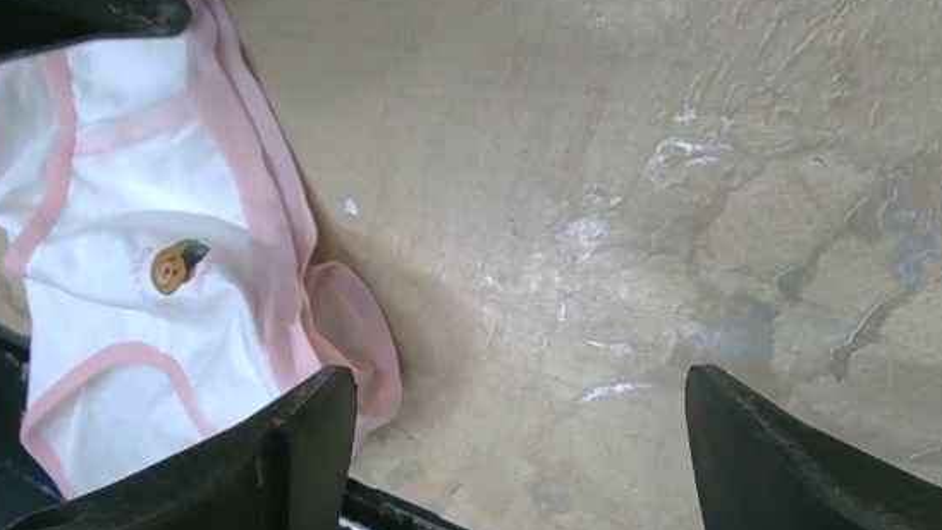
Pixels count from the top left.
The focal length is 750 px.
- the fabric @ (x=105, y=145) left or right of hand: left
- gripper advance to level with the fabric (cm): 13.6
